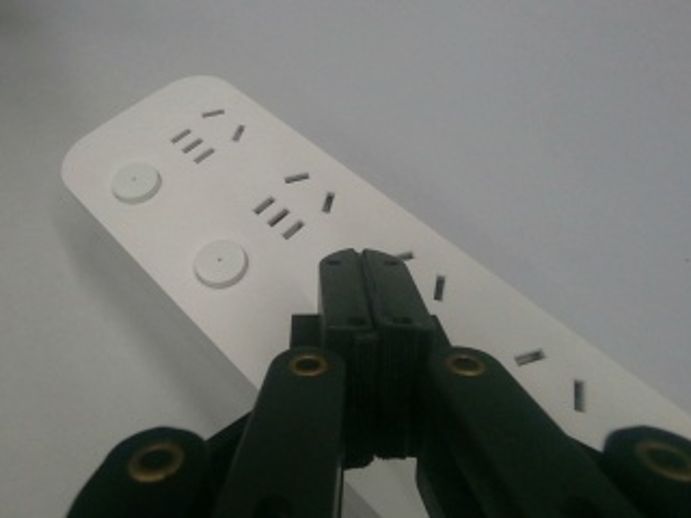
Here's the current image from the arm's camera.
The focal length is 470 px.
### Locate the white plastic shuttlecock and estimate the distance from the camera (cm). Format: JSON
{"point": null, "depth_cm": null}

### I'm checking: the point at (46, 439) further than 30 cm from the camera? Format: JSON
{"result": false}

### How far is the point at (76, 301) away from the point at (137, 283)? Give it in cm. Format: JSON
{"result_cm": 2.2}

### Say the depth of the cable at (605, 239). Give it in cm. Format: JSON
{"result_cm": null}

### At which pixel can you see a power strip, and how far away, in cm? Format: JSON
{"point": [208, 203], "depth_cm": 14.3}

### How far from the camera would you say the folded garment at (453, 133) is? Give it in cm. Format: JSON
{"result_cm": null}

